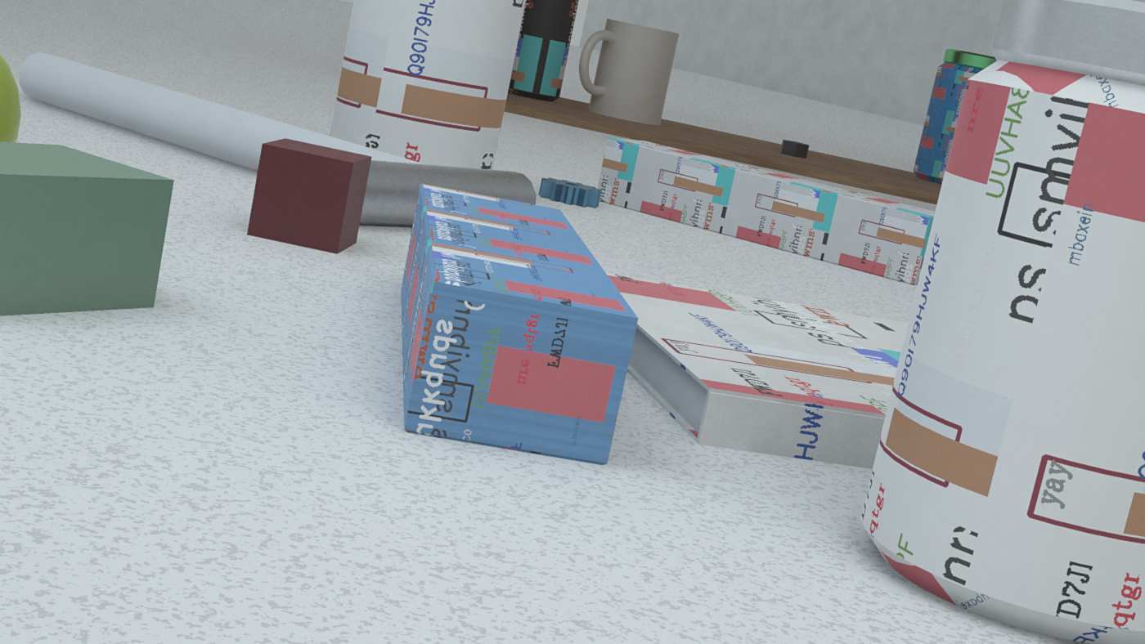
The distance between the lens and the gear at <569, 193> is 0.903 m.
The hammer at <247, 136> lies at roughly 0.761 m from the camera.
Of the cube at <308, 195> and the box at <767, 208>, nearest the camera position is the cube.
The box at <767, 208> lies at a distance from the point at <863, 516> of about 0.550 m.
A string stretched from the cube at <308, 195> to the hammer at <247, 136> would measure 0.180 m.
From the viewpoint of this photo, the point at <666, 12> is 5.598 m away.
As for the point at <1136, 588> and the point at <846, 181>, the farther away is the point at <846, 181>.
